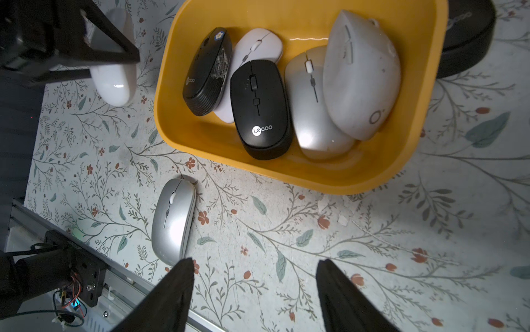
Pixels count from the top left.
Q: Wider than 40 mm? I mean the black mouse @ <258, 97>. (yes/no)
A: yes
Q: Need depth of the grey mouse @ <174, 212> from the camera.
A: ~248 mm
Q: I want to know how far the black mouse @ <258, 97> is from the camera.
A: ~190 mm
